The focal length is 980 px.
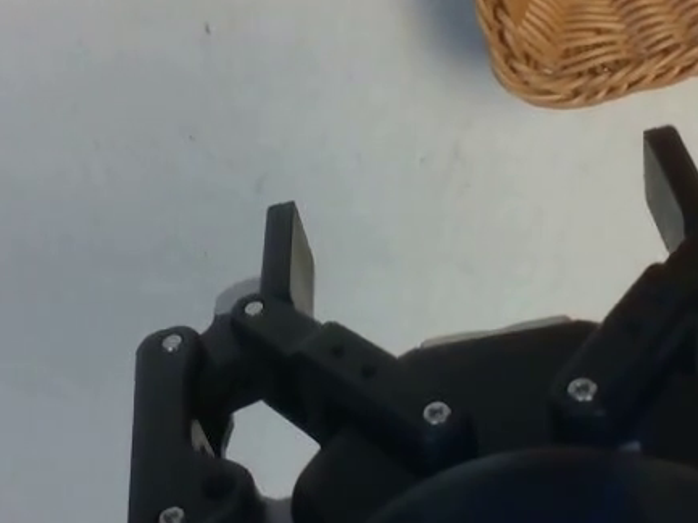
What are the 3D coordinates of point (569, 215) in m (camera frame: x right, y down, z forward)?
(0.116, -0.024, 0.518)

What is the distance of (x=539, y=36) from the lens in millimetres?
405

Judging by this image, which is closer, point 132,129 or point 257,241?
point 132,129

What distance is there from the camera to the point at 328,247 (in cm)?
52.4

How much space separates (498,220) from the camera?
519 mm

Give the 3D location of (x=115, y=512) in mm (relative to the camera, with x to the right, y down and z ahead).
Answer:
(-157, 169, 653)

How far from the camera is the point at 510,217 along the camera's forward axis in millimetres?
518

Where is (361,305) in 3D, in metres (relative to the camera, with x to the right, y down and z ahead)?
(0.007, 0.025, 0.550)

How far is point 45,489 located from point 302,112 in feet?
1.062

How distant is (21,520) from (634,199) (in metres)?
0.443

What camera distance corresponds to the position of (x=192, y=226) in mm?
513

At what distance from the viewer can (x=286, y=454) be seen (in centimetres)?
62.2

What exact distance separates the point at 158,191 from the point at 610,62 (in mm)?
227

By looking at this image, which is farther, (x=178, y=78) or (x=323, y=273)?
(x=323, y=273)

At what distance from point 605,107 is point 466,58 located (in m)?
0.075

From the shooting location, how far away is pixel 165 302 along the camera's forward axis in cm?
54.3

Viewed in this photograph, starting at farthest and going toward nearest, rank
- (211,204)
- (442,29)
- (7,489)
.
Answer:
(7,489), (211,204), (442,29)

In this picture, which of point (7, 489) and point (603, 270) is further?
point (7, 489)

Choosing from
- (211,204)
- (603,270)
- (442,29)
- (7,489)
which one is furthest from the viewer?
(7,489)

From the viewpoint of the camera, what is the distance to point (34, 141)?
18.85 inches

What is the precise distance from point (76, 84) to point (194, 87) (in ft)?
0.176

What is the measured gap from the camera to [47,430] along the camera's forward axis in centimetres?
60.1

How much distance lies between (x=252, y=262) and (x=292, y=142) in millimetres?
77
